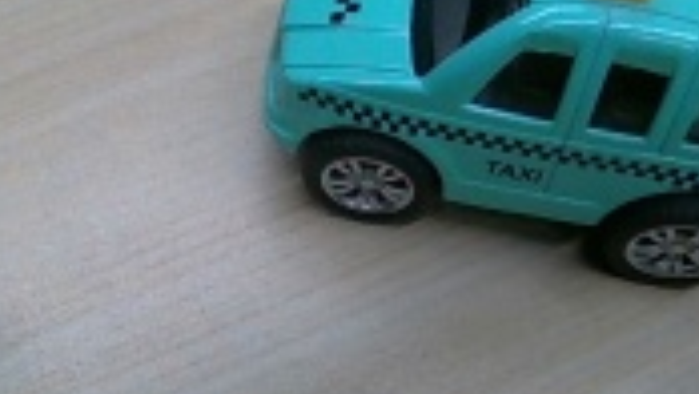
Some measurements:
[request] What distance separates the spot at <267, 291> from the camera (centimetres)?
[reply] I'd say 10.9 centimetres.
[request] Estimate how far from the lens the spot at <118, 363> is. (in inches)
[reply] Roughly 4.1 inches from the viewpoint.
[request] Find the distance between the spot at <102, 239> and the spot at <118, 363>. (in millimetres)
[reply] About 17 millimetres.
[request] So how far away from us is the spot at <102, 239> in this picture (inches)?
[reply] Close to 4.4 inches.
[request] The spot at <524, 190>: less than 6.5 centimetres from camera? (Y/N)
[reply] N
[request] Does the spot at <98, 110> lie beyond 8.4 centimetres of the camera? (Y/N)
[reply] Y
